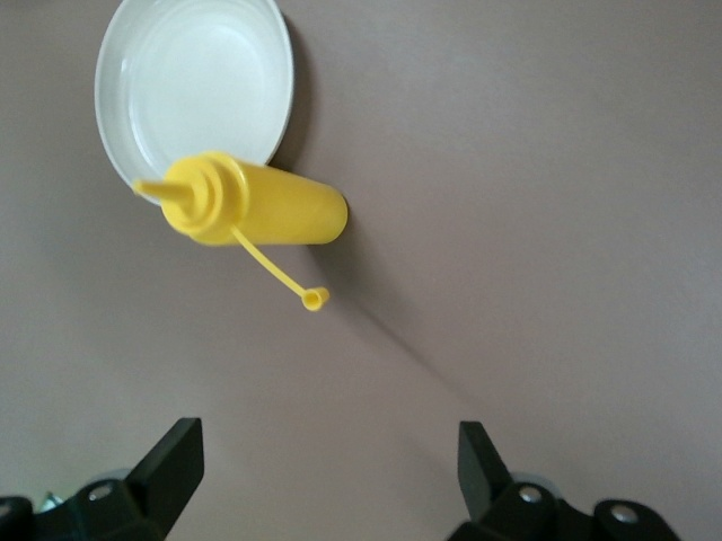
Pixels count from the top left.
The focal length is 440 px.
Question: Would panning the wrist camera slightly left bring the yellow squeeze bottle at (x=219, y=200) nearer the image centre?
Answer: Yes.

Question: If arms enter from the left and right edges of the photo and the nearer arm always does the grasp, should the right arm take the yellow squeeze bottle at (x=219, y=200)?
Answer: No.

